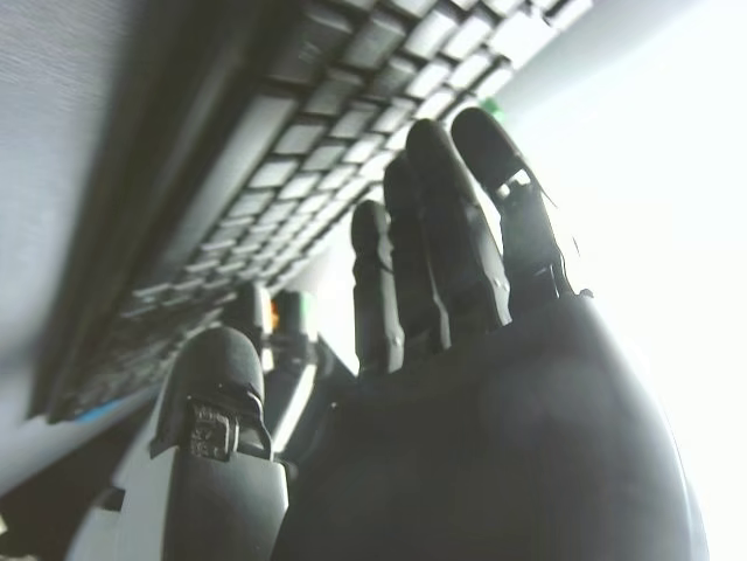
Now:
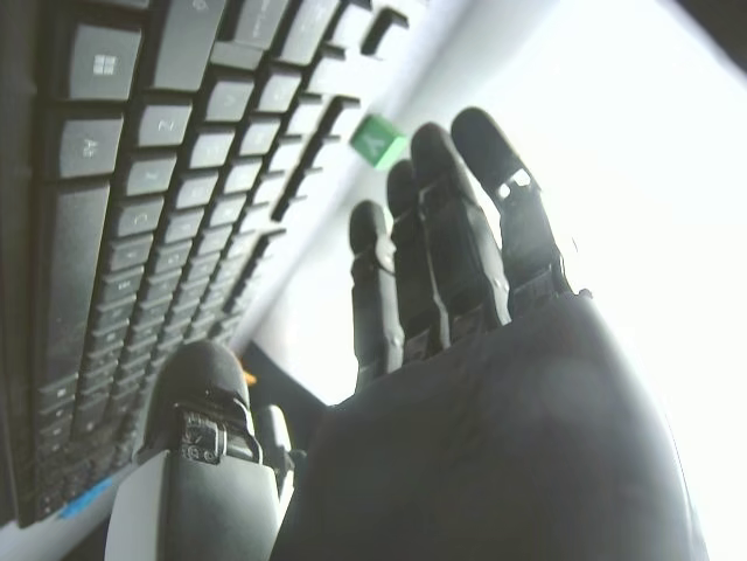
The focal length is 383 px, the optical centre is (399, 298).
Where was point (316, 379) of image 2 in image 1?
[340, 336]
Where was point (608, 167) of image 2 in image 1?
[694, 186]
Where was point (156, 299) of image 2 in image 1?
[258, 227]
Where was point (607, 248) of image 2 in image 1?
[669, 268]
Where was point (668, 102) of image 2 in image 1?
out of view
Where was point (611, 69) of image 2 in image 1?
[725, 86]
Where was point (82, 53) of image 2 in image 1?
out of view
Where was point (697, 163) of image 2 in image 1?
out of view
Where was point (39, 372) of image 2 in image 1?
[136, 277]
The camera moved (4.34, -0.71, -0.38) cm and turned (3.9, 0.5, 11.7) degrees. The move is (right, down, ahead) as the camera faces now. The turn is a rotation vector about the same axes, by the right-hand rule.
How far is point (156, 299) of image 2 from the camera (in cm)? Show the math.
Match in image 1: (258, 227)
Lens distortion: small
With the camera's turn undone = (258, 227) rotated by (-3.9, -0.5, -11.7) degrees = (247, 283)
Disparity in x = 247 - 156 = 91 px
Pixels from centre = 247 - 399 = -152 px
Depth = (focal length × move right - pixels from centre × move ahead) / disparity = (383 × 4.34 - (-152) × (-0.38)) / 91 = (1662.22 - 57.76) / 91 = 1604.46 / 91 = 17.6 cm
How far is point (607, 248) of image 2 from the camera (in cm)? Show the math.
Match in image 1: (669, 268)
Lens distortion: small
With the camera's turn undone = (669, 268) rotated by (-3.9, -0.5, -11.7) degrees = (653, 241)
Disparity in x = 653 - 607 = 46 px
Pixels from centre = 653 - 399 = 254 px
Depth = (focal length × move right - pixels from centre × move ahead) / disparity = (383 × 4.34 - 254 × (-0.38)) / 46 = (1662.22 - (-96.52)) / 46 = 1758.74 / 46 = 38.2 cm
